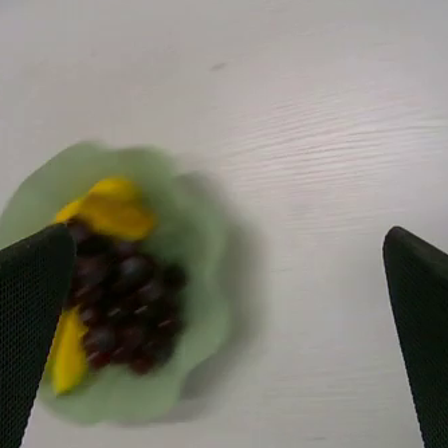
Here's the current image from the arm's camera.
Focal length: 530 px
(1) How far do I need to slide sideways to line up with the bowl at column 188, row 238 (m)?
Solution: Left: 0.049 m
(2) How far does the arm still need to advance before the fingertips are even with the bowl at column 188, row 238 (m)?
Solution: About 0.169 m
